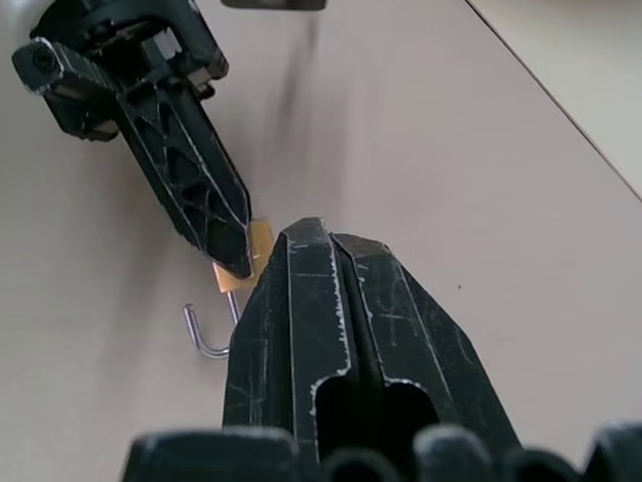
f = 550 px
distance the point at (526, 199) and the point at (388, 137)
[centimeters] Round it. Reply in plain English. ~7 centimetres
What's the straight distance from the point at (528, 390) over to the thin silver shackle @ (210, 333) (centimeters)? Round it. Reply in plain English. 13 centimetres
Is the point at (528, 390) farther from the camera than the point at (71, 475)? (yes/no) yes
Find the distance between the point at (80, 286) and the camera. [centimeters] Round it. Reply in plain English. Looks like 21 centimetres.
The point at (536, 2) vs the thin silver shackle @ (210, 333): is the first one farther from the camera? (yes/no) yes
